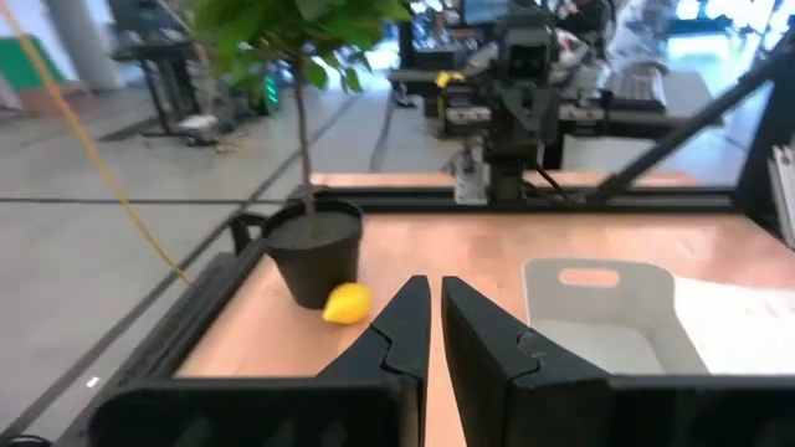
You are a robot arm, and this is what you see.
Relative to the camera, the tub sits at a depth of 0.41 meters.
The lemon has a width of 0.05 meters.
